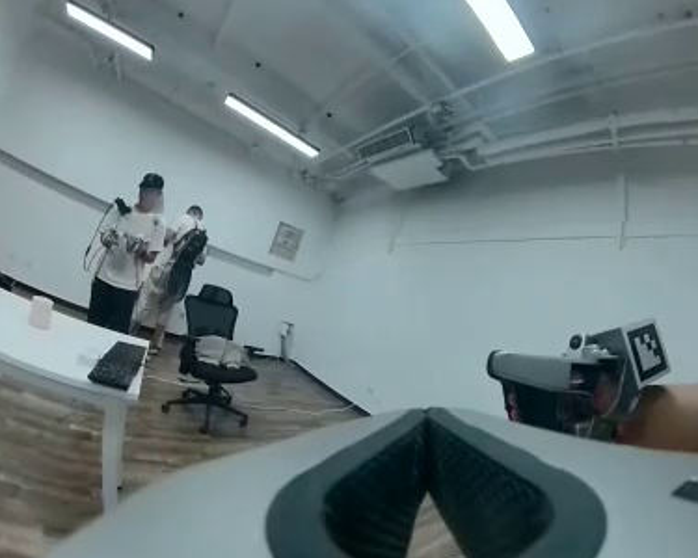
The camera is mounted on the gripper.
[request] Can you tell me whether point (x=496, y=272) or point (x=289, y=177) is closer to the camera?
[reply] Point (x=496, y=272).
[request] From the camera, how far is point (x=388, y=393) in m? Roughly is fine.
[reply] 3.1m.
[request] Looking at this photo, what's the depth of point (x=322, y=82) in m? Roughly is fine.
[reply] 3.0m.
